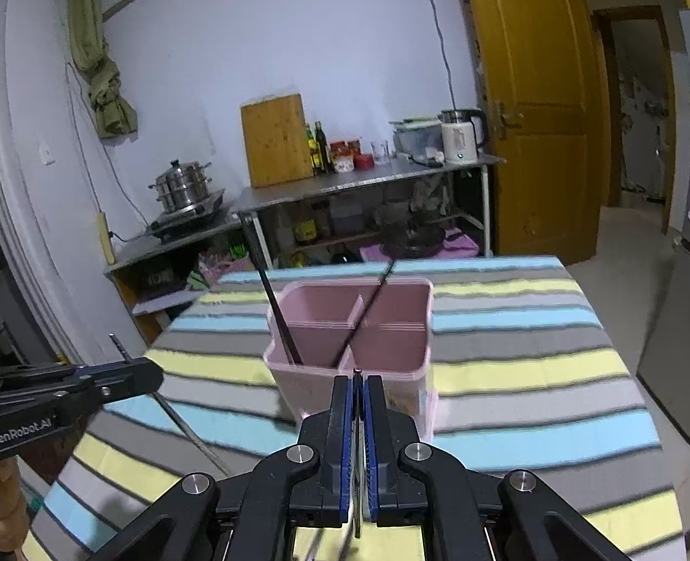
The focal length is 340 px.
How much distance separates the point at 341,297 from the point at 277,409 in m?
0.159

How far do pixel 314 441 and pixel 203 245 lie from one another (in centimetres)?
147.1

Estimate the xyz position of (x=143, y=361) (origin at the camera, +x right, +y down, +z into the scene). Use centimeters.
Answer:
(-11.6, 4.5, 16.5)

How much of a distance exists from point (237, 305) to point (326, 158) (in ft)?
3.886

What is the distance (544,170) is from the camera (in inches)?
57.32

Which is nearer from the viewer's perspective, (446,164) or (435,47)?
(446,164)

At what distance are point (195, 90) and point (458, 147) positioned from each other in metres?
1.298

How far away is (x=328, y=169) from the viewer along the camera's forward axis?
5.311 ft

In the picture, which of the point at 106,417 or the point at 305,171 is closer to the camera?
the point at 106,417

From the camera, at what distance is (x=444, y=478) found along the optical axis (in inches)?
2.53

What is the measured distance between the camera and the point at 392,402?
26.3cm

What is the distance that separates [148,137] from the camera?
4.711ft

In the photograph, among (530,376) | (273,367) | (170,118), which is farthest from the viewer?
(170,118)

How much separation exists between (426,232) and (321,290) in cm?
127.8

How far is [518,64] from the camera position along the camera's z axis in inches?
47.09

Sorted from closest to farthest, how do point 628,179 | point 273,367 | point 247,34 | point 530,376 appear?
point 273,367 → point 530,376 → point 247,34 → point 628,179

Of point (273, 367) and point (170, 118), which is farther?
point (170, 118)

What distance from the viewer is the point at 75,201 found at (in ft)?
3.506

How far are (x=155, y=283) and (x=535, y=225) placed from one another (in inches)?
77.47

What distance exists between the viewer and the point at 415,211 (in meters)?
1.669

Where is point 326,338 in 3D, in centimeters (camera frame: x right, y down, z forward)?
(-1.7, 5.4, 30.8)

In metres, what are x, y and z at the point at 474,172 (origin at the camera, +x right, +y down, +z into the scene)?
(0.623, -0.532, 1.496)

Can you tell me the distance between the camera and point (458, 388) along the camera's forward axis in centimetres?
34.7
